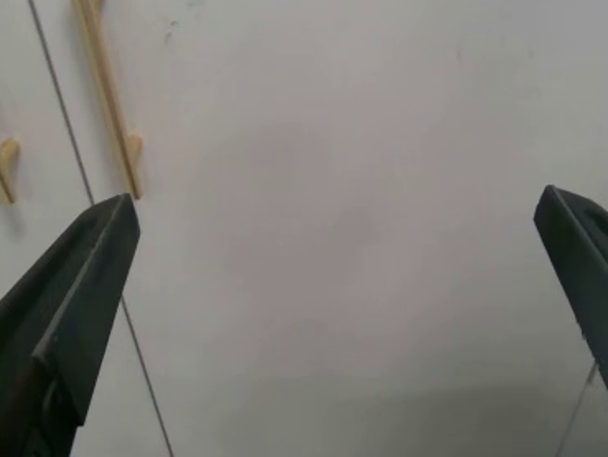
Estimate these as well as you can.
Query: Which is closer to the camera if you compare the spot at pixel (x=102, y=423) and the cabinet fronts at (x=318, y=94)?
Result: The cabinet fronts at (x=318, y=94)
